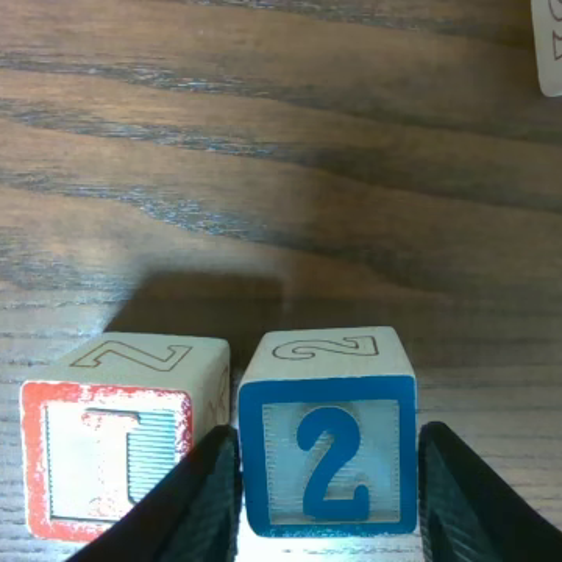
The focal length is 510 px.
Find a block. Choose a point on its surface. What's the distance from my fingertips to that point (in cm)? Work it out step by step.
Where the fingertips would meet: pixel (322, 464), depth ≈ 9.5 cm
Block: pixel (325, 392), depth ≈ 8.3 cm
Ahead = object depth - fingertip depth = 8.3 - 9.5 = -1.2 cm
Right of the fingertips ≈ 0.1 cm
Down from the fingertips ≈ -1.6 cm
Total distance = √(ahead² + right² + down²) = √((-1.2)² + 0.1² + (-1.6)²) = 2.0 cm
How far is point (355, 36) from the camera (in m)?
0.102
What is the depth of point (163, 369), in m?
0.091
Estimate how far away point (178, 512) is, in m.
0.066
